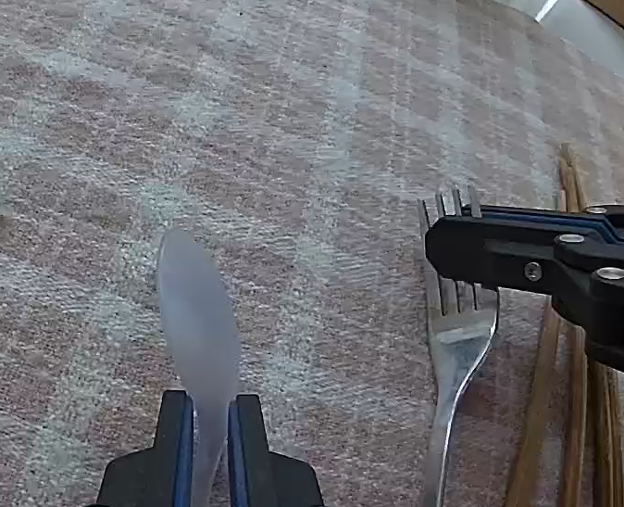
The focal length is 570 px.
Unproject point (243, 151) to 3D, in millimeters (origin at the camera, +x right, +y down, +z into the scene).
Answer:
(-22, -33, 182)

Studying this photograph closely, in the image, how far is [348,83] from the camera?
0.721 feet

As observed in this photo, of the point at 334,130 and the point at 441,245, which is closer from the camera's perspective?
the point at 441,245

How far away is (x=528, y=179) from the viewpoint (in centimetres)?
23.5

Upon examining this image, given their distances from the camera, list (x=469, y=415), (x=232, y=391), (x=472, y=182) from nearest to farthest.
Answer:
1. (x=232, y=391)
2. (x=469, y=415)
3. (x=472, y=182)

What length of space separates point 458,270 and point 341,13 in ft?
0.456

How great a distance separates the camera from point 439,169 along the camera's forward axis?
0.214 metres

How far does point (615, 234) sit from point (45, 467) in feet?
0.530

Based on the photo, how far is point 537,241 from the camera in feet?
0.494

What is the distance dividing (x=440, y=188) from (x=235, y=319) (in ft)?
0.323

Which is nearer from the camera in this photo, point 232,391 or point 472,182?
point 232,391

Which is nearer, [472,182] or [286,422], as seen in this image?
[286,422]

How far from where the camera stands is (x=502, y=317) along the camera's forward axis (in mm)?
190

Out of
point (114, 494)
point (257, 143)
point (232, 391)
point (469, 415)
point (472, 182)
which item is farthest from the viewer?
point (472, 182)

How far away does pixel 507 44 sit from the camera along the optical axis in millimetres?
293

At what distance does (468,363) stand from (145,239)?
0.104 meters

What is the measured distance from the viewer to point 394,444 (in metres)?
0.152

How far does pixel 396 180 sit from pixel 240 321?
0.083m

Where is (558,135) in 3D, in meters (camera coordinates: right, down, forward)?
(0.126, -0.058, 0.264)

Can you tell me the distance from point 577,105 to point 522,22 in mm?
66

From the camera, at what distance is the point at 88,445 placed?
0.398 feet

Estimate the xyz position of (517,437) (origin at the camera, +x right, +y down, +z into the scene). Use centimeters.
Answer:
(6.8, 5.7, 16.9)

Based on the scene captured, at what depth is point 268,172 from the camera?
0.181 metres
